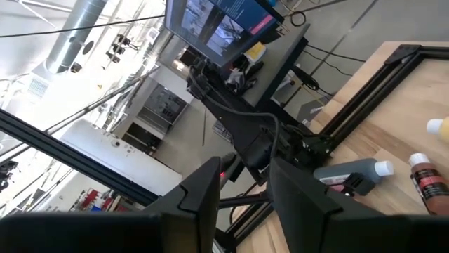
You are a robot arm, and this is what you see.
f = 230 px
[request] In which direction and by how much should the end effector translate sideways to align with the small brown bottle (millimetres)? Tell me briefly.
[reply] Best guess: 313 mm to the right.
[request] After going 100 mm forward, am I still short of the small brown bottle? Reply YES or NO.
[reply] YES
